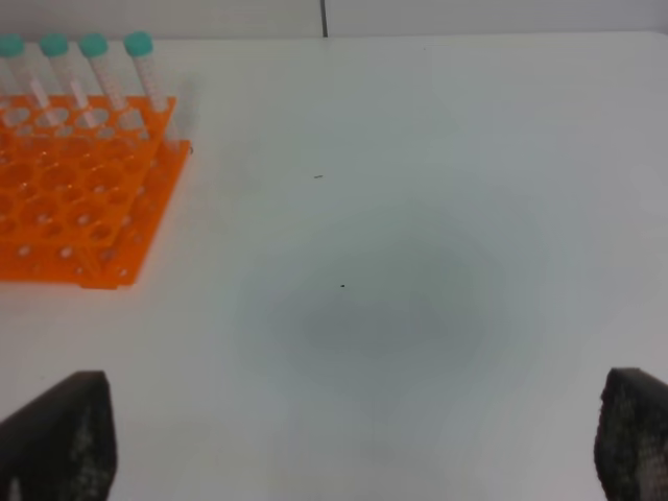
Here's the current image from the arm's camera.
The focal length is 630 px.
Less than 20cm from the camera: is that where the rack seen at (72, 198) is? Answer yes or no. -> No.
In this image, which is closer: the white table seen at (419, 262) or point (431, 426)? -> Point (431, 426) is closest.
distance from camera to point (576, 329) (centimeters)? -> That's 44.0cm.
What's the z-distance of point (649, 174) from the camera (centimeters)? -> Close to 54.3cm.
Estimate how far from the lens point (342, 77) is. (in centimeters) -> That's 67.0cm.
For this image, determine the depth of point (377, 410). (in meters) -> I'd estimate 0.406m.
